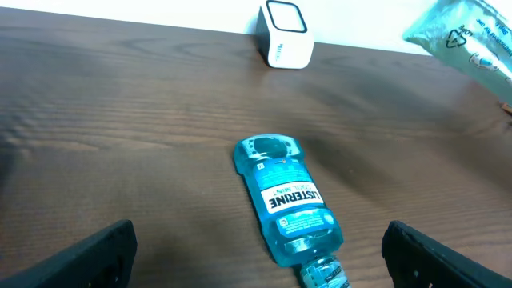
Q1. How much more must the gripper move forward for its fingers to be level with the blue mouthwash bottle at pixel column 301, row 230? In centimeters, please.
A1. 8.8 centimetres forward.

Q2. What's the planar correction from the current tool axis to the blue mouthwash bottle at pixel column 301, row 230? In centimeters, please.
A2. You'd move 3.6 centimetres to the right and 8.4 centimetres down.

